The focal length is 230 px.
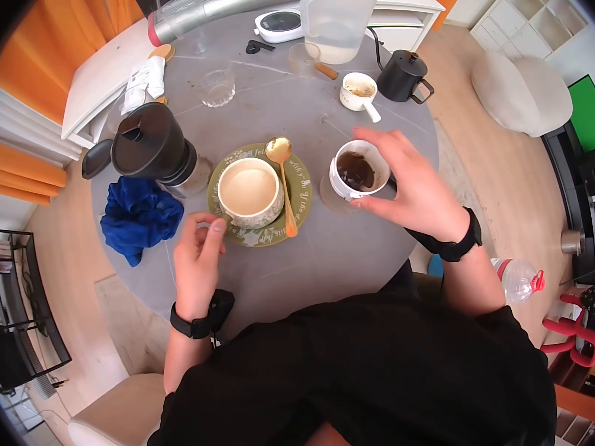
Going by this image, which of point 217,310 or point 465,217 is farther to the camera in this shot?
point 217,310

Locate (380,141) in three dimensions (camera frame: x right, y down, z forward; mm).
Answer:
(82, -83, 210)

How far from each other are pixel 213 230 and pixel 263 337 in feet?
0.638

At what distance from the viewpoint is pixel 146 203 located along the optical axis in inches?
13.35

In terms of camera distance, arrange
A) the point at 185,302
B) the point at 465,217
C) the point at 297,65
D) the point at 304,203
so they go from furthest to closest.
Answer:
the point at 297,65 → the point at 304,203 → the point at 185,302 → the point at 465,217

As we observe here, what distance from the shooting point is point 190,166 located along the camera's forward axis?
0.953ft

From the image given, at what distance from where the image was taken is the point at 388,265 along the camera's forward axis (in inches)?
14.19

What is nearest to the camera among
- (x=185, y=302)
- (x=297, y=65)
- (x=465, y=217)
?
(x=465, y=217)

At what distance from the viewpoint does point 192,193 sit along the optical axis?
1.210 feet

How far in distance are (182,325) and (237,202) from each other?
0.190m

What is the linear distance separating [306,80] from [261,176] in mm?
228

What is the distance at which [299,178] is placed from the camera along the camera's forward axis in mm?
348

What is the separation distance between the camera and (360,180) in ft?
0.944

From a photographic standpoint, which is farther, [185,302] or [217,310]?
[217,310]

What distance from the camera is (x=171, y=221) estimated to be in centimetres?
35.0

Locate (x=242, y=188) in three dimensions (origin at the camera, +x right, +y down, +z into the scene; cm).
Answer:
(-8.3, -5.1, 33.6)

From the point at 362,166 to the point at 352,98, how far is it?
15.3 centimetres

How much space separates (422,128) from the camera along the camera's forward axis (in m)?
0.382

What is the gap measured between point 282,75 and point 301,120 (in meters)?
0.124

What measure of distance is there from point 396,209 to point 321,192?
0.537 ft

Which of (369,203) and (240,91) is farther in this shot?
(240,91)

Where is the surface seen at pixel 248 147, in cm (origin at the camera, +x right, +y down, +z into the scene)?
(-7.9, -12.1, 35.2)

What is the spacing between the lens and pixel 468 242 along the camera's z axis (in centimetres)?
20.0
